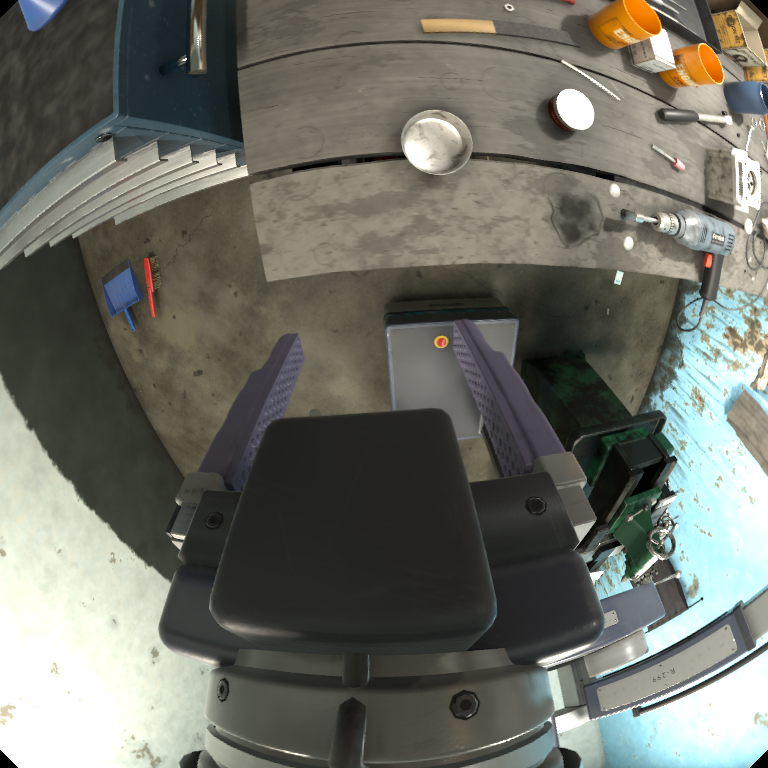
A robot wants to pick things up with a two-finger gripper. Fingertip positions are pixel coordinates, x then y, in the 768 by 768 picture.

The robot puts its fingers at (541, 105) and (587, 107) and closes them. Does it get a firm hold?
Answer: Yes

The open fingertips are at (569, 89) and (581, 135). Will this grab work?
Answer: Yes

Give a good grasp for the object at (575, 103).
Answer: [[553, 86], [579, 137]]

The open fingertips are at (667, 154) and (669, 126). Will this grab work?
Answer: No

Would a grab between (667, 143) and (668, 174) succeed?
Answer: Yes

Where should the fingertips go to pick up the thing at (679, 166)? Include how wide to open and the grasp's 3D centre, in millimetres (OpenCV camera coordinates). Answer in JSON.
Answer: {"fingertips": [[667, 175], [670, 143]], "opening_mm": 63, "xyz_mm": [485, -382, 287]}

